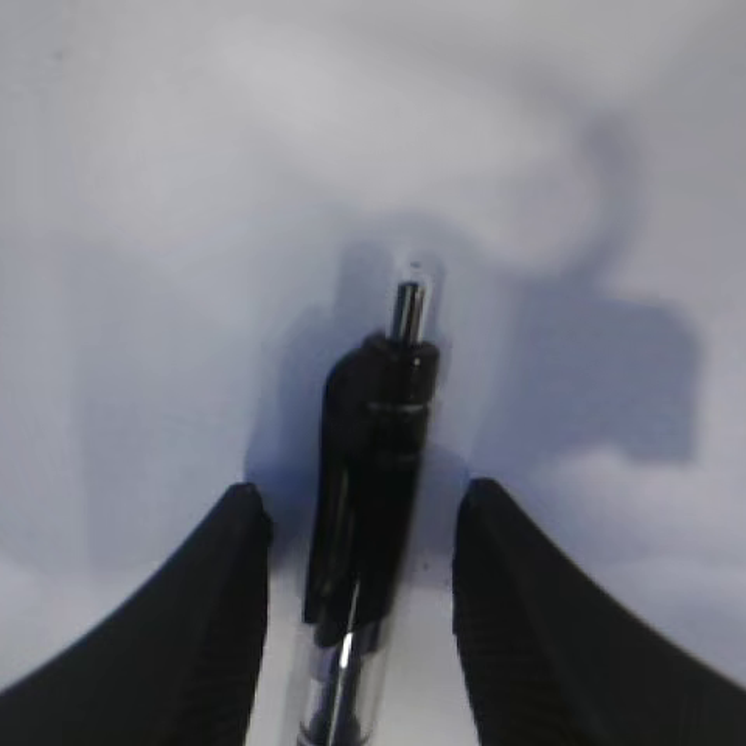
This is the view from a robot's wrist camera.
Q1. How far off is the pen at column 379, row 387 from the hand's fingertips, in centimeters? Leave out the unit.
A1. 2.4

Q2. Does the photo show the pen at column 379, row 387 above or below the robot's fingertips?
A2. above

